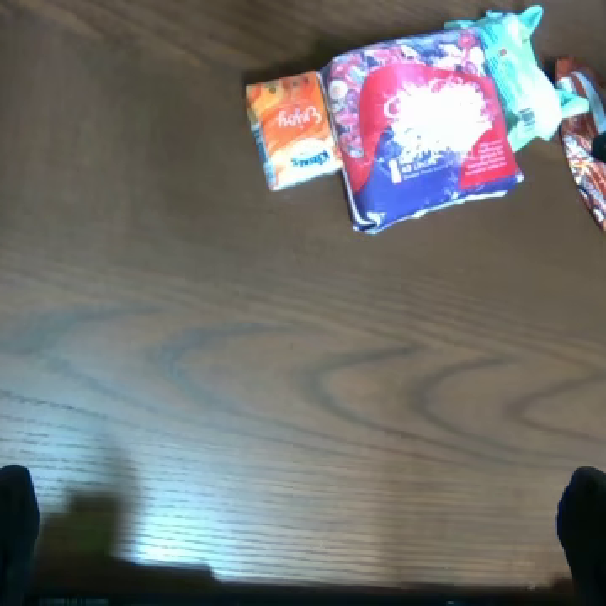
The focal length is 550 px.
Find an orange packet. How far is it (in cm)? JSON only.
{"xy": [287, 103], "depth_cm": 38.5}
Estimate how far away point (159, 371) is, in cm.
39.8
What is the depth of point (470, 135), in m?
0.395
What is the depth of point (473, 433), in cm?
46.7
